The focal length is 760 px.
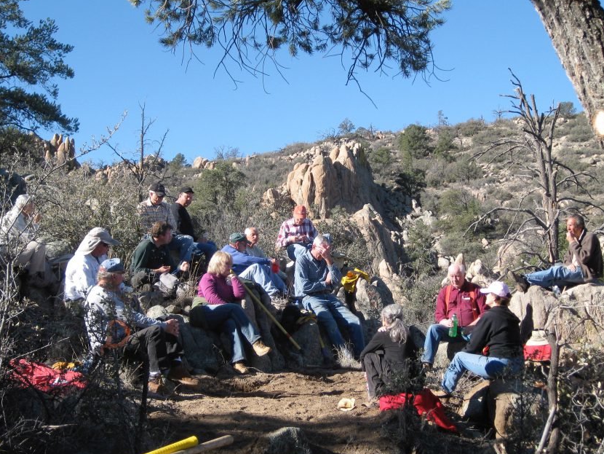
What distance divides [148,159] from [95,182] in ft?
23.4

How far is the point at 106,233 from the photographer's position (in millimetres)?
7063

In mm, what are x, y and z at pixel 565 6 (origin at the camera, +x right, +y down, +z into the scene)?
(1402, -1171, 4040)

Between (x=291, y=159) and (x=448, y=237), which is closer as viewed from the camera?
(x=448, y=237)

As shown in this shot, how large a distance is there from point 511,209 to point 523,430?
5.76 meters

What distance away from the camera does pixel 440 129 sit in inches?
1674

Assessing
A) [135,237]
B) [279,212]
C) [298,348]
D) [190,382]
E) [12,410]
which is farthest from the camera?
[279,212]

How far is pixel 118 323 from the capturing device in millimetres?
5219

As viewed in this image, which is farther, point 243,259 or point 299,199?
point 299,199

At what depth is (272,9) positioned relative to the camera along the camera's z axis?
7.26 m

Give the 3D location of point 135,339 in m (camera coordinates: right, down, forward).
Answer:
(-1.37, 0.92, 6.25)

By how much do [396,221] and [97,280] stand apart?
22.5m

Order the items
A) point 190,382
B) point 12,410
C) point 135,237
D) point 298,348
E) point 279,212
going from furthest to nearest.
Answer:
point 279,212
point 135,237
point 298,348
point 190,382
point 12,410

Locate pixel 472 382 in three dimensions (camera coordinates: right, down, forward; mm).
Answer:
(1616, 1475, 7133)

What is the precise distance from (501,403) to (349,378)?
2170 mm

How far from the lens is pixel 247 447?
5390mm

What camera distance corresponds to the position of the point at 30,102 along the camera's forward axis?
23608 millimetres

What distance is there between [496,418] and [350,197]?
1932 centimetres

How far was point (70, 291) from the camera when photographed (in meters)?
6.69

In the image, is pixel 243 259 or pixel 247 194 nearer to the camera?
pixel 243 259

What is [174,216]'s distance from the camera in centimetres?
1053

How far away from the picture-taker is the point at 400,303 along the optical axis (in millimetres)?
15496

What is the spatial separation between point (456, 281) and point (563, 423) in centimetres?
317
